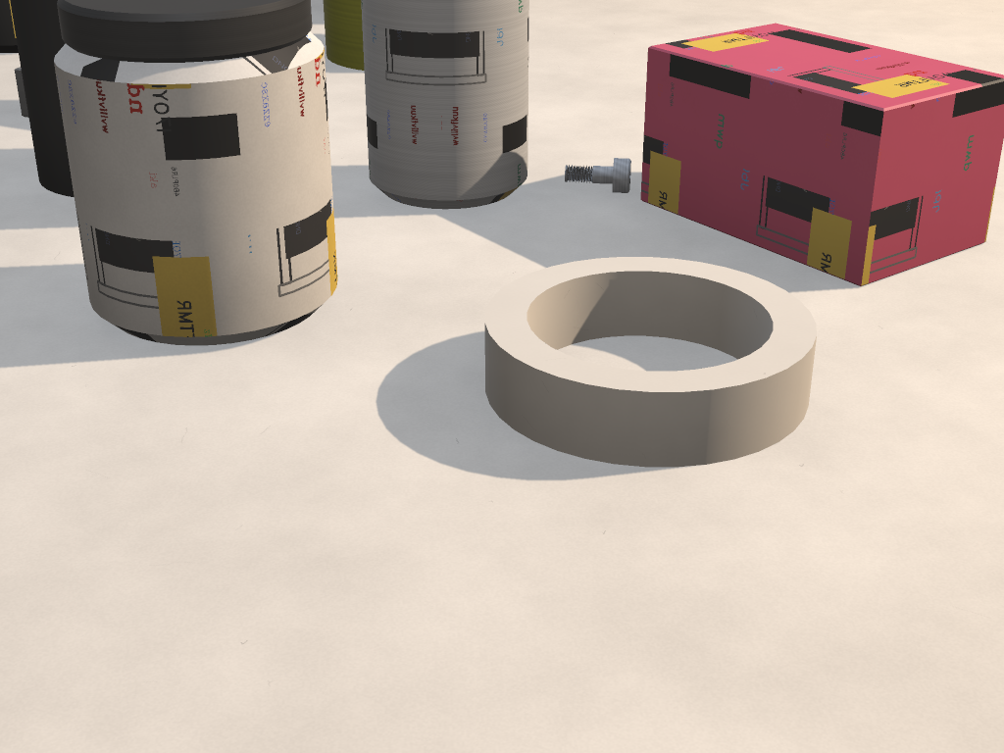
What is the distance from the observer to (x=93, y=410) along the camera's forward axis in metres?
0.411

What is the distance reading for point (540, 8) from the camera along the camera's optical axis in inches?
37.80

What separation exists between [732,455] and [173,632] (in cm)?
16.4

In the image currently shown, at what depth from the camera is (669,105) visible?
0.554m

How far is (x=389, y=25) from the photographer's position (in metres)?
0.542

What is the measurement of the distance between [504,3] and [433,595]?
29.8 cm

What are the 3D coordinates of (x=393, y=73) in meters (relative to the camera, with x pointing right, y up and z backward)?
(-0.045, 0.125, -0.550)

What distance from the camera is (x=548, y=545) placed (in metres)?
0.345

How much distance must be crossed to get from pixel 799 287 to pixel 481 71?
15.8 cm

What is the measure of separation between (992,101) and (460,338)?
8.86 inches

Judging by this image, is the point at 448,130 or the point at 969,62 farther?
the point at 969,62

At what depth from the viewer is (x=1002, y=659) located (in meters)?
0.304

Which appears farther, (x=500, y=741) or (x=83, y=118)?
(x=83, y=118)

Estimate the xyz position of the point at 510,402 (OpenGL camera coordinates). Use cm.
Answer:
(0.2, -0.8, -39.8)

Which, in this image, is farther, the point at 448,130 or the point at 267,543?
the point at 448,130

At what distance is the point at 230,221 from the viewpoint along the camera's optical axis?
43.0 centimetres

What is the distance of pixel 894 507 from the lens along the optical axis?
362mm
